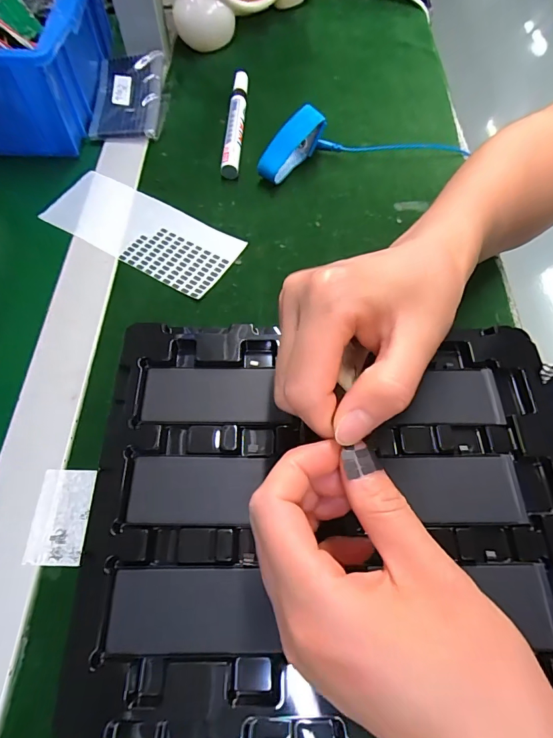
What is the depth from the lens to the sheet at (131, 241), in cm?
31.9
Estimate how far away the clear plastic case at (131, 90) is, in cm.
38.6
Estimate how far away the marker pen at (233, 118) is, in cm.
38.0
